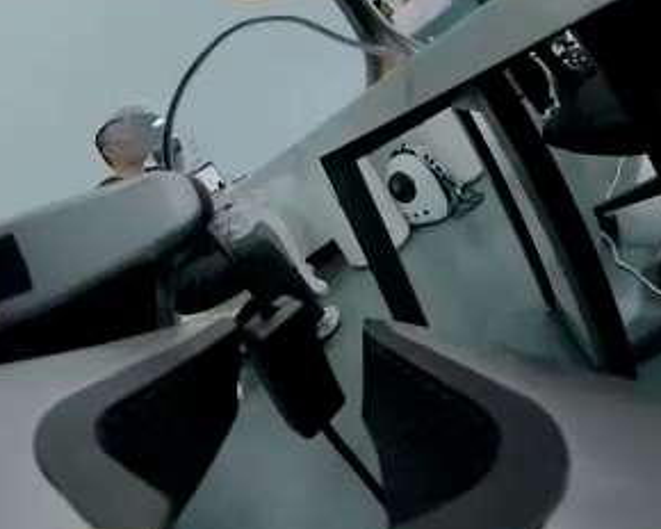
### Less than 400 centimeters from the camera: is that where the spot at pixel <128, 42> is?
Yep

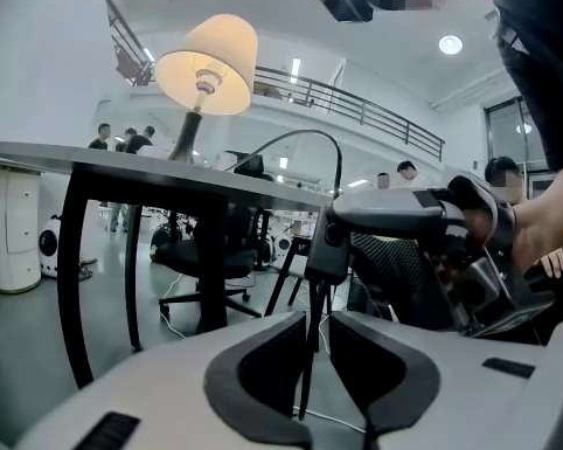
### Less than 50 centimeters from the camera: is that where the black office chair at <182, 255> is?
Nope

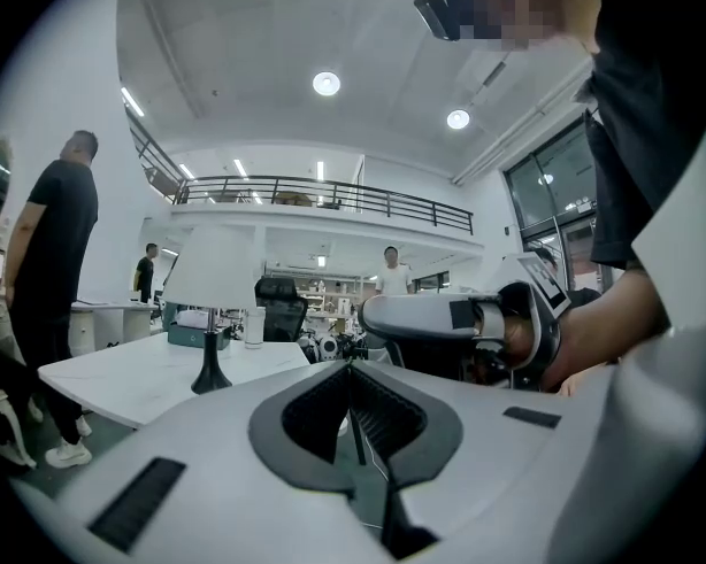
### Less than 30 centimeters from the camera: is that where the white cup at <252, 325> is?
Nope

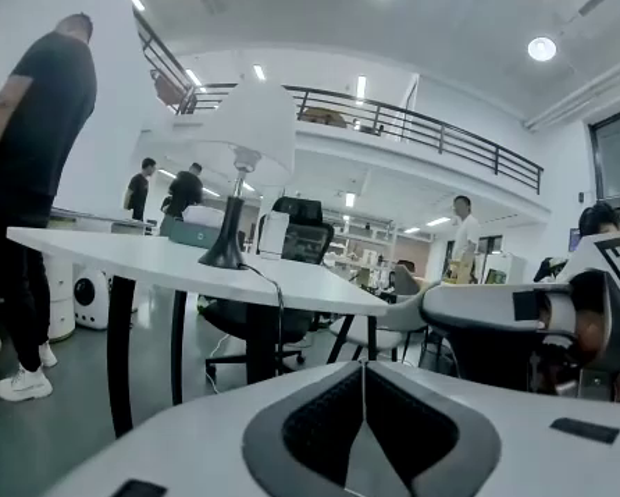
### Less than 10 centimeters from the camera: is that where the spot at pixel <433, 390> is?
Yep

